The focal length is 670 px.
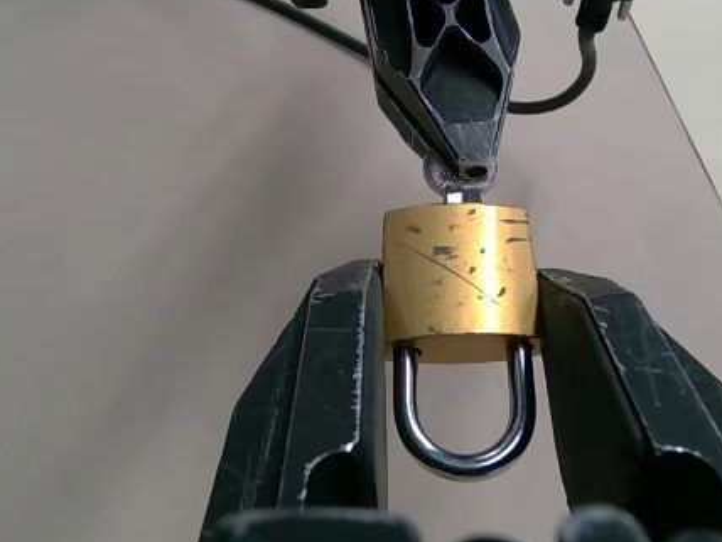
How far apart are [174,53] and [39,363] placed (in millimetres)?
137

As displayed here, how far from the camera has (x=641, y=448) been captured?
0.062m

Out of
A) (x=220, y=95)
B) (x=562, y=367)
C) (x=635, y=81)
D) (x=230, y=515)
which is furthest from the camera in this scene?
(x=635, y=81)

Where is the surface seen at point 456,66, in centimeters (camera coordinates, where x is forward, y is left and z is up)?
(11.2, -1.6, 3.5)

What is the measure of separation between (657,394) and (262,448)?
0.129ft

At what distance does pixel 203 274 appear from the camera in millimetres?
217

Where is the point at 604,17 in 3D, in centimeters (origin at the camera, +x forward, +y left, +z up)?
(19.8, -7.5, 7.8)

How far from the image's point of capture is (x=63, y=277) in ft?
0.664

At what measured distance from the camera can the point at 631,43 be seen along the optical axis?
1.338 feet

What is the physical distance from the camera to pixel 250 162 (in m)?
0.248

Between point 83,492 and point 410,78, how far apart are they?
13.3 centimetres

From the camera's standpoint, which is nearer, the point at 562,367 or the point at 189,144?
the point at 562,367

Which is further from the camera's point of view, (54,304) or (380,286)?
(54,304)

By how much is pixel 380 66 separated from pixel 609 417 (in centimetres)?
7.6

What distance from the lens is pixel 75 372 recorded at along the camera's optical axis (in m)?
0.188

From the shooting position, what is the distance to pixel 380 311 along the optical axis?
10.0 centimetres

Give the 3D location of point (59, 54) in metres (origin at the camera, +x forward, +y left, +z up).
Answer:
(0.248, 0.109, 0.079)

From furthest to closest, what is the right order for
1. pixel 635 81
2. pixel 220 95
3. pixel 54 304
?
pixel 635 81
pixel 220 95
pixel 54 304

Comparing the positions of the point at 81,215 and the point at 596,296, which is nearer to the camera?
the point at 596,296

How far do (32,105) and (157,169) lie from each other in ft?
0.154

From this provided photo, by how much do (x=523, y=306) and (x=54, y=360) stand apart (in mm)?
141

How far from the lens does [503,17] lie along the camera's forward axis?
0.117 meters

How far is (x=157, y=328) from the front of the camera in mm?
203
